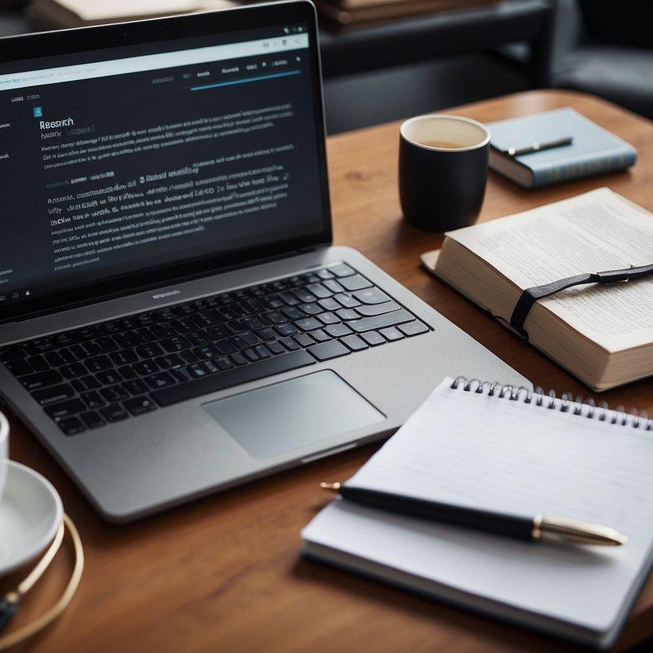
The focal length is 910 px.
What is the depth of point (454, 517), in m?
0.662
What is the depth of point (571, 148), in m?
1.280
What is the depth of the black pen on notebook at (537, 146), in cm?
127.3
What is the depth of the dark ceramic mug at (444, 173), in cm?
112.6
